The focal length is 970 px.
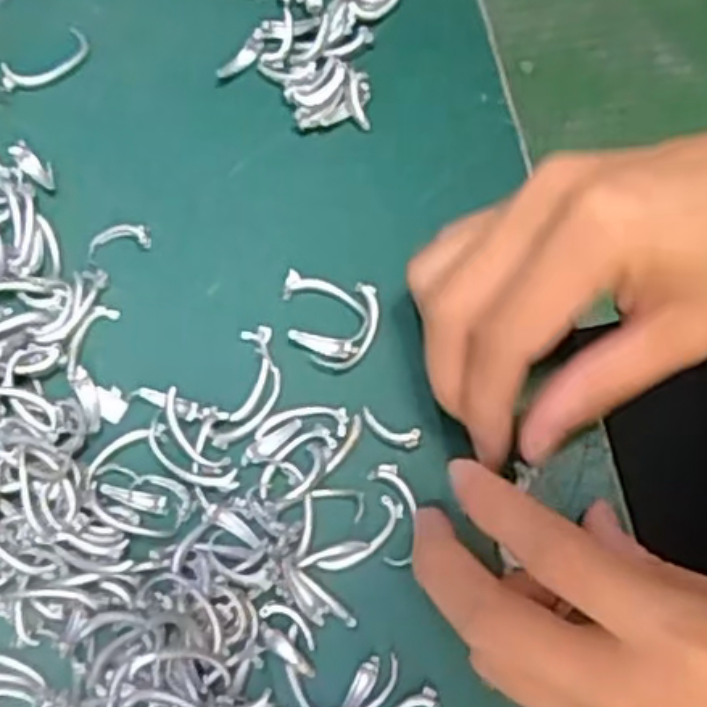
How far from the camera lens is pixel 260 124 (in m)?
0.33

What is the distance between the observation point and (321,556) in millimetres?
283

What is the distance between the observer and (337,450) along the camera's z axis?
0.29 metres

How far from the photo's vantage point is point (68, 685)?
10.58 inches

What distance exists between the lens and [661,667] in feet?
0.70

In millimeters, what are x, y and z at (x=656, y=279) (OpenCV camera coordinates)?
(77, -18, 250)

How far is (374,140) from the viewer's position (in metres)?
0.33

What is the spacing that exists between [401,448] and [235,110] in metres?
0.13

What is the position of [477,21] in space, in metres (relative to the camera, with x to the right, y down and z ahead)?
(0.043, -0.112, 0.344)

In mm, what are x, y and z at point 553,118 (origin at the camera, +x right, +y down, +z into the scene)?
(239, -275, 1187)

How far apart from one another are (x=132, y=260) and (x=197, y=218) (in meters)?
0.03

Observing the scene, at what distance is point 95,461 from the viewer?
292mm

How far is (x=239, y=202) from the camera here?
32.5 centimetres

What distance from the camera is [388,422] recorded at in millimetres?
297

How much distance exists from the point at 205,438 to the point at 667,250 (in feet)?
0.47

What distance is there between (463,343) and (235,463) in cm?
7.9

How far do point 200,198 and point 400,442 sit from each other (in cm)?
10.5

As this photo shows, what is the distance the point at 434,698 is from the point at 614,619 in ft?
0.23
